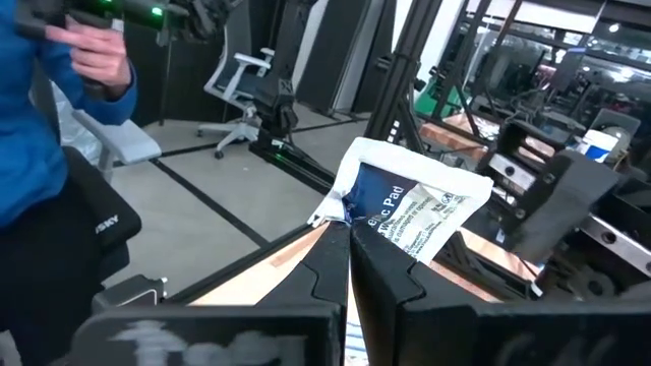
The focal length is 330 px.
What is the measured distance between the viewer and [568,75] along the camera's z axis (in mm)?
3197

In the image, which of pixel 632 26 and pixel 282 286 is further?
pixel 632 26

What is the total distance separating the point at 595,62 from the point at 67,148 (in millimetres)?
4133

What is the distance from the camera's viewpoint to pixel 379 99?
573mm

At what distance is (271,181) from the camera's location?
2.518 metres

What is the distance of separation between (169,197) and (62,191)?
125.9 cm

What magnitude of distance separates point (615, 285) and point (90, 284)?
867 mm

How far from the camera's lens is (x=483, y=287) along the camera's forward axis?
54.3 centimetres

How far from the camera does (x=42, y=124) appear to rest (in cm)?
65.5

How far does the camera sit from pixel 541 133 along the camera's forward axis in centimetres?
19.2

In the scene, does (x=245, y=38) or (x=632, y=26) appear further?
(x=632, y=26)

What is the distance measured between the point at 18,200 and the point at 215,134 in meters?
2.432

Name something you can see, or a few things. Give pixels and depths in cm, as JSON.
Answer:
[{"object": "white blue-printed packet", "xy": [407, 212], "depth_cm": 10.8}]

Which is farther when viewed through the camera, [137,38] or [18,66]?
[137,38]

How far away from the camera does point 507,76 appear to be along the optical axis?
3277mm

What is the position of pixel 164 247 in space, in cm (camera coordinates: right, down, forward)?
(-78.4, 33.2, 161.1)

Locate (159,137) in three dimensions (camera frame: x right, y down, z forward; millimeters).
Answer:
(-1310, -332, 2612)

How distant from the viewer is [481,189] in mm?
108
